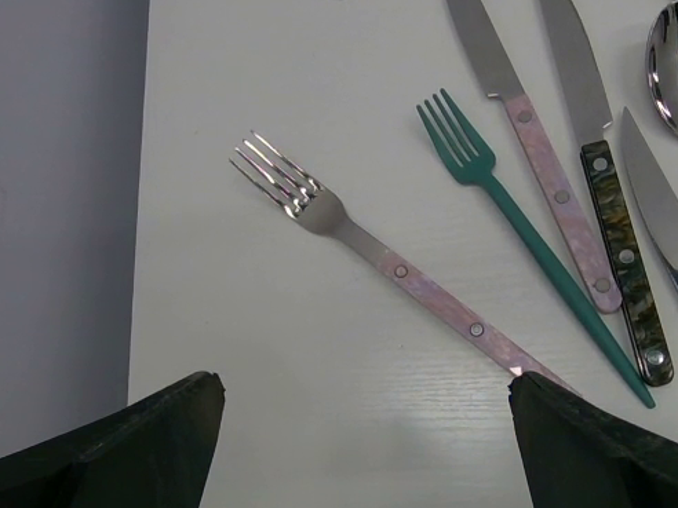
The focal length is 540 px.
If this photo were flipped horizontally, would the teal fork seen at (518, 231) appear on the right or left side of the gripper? left
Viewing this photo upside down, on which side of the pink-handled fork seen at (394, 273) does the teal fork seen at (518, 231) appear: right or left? left
